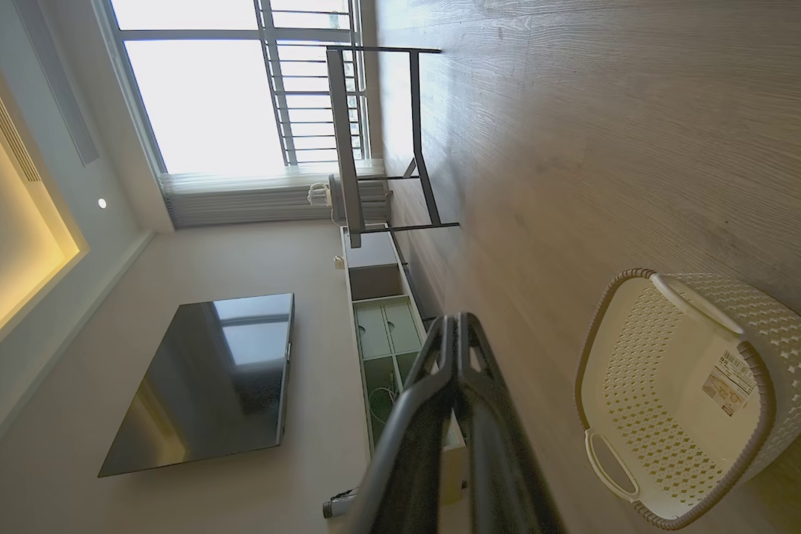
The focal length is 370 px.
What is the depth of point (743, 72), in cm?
43.0
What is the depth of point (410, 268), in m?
2.847
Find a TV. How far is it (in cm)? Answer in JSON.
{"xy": [206, 408], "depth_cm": 172.6}
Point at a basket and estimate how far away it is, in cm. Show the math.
Pixel: (708, 369)
Opposite edges: (606, 485), (758, 290)
Apparent span = sqrt((758 - 606)**2 + (485 - 290)**2) = 247 px
Physical span ~ 32.5 cm
Distance = focal length * physical span / apparent span = 370 * 32.5 / 247 = 48.7 cm
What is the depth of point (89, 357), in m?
2.057
